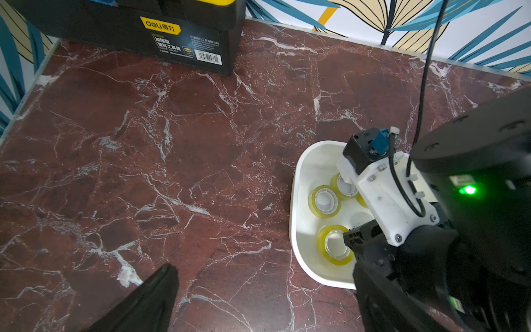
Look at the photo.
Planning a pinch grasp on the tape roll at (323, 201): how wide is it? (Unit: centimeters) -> 4.7 cm.
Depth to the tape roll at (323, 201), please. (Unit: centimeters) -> 28.2 cm.
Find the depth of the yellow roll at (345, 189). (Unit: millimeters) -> 290 mm.
